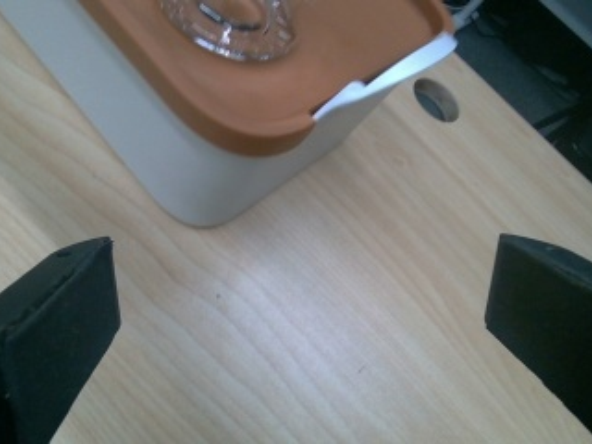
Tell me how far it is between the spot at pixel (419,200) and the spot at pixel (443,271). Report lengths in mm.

approx 54 mm

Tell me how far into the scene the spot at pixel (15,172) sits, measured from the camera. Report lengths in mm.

Estimated at 187 mm.

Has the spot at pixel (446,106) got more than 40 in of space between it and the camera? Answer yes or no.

no

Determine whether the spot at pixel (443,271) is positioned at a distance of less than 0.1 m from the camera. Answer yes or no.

no

